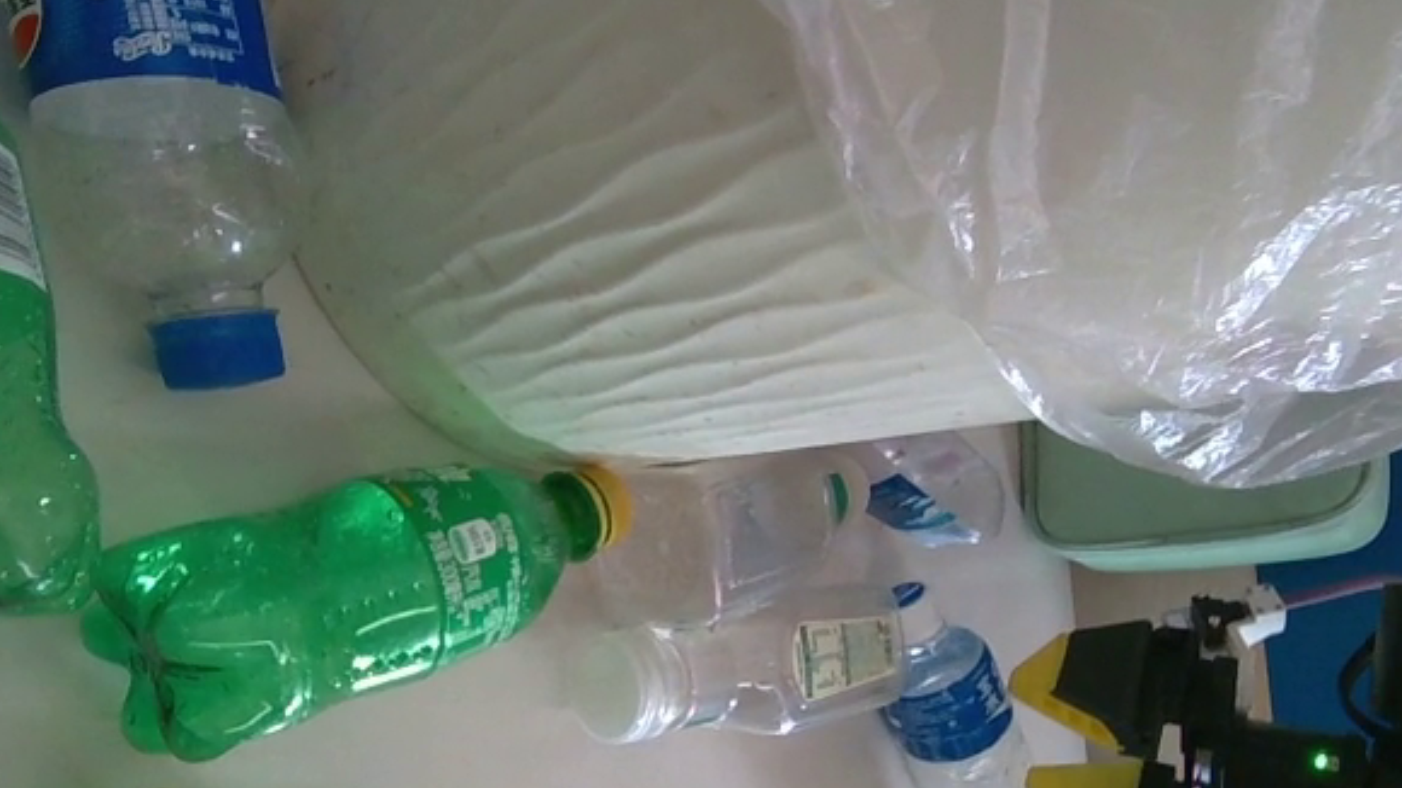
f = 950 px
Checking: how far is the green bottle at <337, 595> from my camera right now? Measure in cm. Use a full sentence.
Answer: The camera is separated from the green bottle at <337, 595> by 23.6 cm.
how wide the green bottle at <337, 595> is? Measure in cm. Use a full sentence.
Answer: The green bottle at <337, 595> is roughly 5.3 cm across.
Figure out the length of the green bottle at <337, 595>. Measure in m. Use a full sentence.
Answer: The longest side of the green bottle at <337, 595> is approximately 0.147 m.
